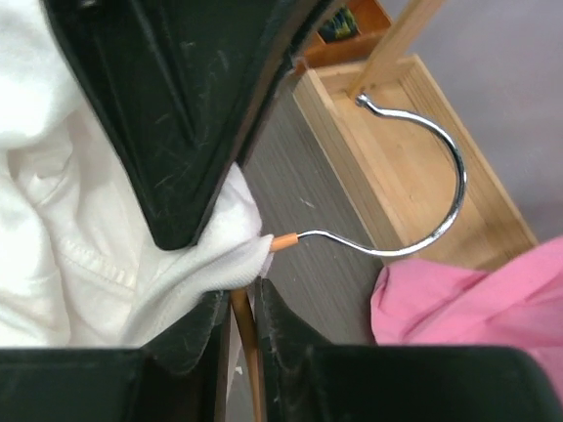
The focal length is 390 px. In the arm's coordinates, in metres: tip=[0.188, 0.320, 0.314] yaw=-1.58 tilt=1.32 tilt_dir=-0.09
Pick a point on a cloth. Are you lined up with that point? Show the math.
Cloth: pixel (425, 302)
Where the gripper would land if lowered straight down: (242, 284)
Offset right in the picture ≈ 0.309 m
Offset up in the picture ≈ 0.080 m (as if seen from straight overhead; perspective puts the point's pixel below the landing spot)
Picture right, in the arm's axes = (cos(yaw), sin(yaw)) = (cos(-1.58), sin(-1.58)) = (-0.009, -1.000)
Picture up, in the arm's axes = (-sin(yaw), cos(yaw)) = (1.000, -0.009)
Move = offset right × picture right + offset up × picture up = 0.309 × (-0.009, -1.000) + 0.080 × (1.000, -0.009) = (0.077, -0.310) m
Goal = tip + move = (0.188, 0.320) + (0.077, -0.310) = (0.265, 0.010) m
Distance to move = √(0.077² + (-0.310)²) = 0.319 m
Lined up (within 0.02 m)? 0.319 ≥ 0.02, so no
